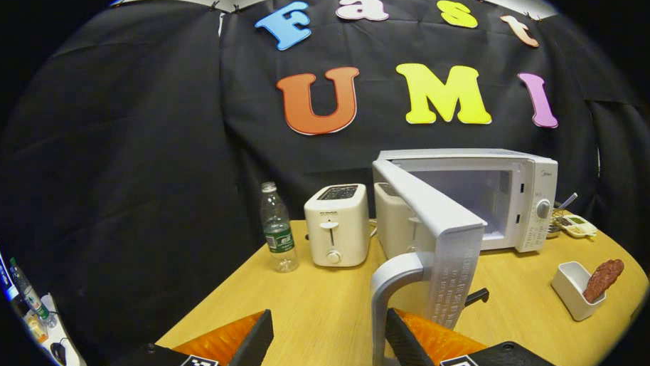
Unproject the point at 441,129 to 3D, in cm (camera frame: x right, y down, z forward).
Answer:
(40.5, -22.6, 71.1)

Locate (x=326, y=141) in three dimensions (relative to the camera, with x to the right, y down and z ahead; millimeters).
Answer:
(3, -167, 787)

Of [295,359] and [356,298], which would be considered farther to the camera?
[356,298]

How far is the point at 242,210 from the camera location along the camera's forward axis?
0.83 metres

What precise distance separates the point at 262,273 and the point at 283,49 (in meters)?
0.90

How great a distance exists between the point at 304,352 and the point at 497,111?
98.6 cm

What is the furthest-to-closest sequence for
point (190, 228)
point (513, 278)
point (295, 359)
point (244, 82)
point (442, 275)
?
point (244, 82), point (190, 228), point (513, 278), point (295, 359), point (442, 275)

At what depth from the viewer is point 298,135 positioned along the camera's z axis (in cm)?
79.6

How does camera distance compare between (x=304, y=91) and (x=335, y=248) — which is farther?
(x=304, y=91)

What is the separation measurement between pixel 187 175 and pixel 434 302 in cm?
78.2

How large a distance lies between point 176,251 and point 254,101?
2.174 ft

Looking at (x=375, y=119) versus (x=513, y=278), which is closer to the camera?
(x=513, y=278)

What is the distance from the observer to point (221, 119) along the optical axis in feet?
2.52

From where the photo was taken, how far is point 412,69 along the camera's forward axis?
70.0 centimetres

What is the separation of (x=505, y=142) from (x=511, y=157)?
1.506 ft

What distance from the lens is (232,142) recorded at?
0.81 m

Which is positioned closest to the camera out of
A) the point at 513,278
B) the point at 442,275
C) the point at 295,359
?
the point at 442,275

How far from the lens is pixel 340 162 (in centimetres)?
78.7

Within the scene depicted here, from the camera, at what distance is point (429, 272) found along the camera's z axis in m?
0.11

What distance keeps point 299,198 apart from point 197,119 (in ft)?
1.65

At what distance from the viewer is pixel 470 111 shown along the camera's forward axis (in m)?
0.67

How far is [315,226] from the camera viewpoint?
0.44 meters

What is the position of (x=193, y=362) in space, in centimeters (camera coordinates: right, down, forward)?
(-5.8, 8.0, 5.2)
